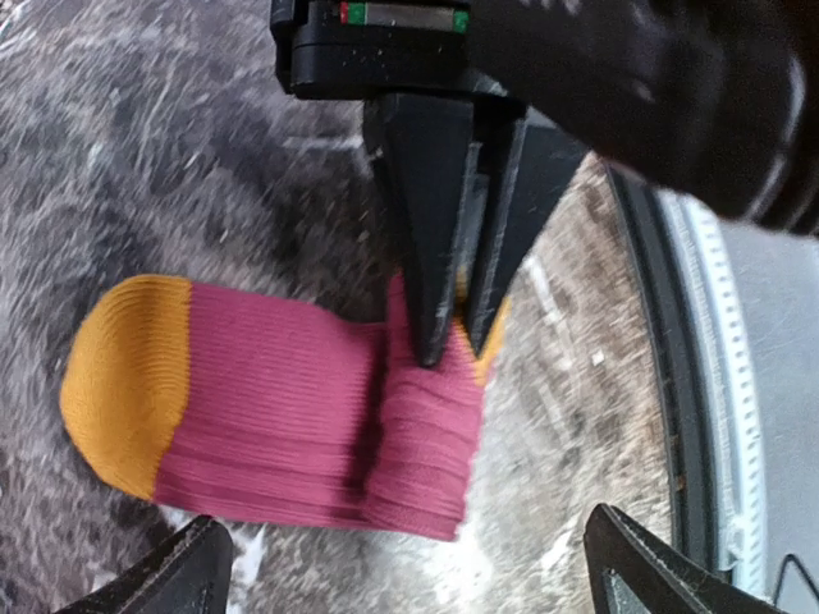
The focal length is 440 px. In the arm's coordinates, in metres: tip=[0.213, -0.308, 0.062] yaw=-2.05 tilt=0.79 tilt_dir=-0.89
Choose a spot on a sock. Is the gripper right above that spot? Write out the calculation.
Sock: pixel (214, 402)
Spot straight below the gripper: (384, 527)
Gap right in the image ≈ -0.046 m
Gap up in the image ≈ 0.035 m
Image right, in the arm's axes = (cos(yaw), sin(yaw)) = (cos(-2.05), sin(-2.05)) = (-0.461, -0.887)
Image up, in the arm's axes = (-sin(yaw), cos(yaw)) = (0.887, -0.461)
Move = gap right · image right + gap up · image up = -0.046 · (-0.461, -0.887) + 0.035 · (0.887, -0.461) = (0.052, 0.025) m
Goal = tip + move = (0.213, -0.308) + (0.052, 0.025) = (0.265, -0.283) m
Distance to move = √(0.052² + 0.025²) = 0.058 m
Lined up (within 0.02 m)? 0.058 ≥ 0.02, so no
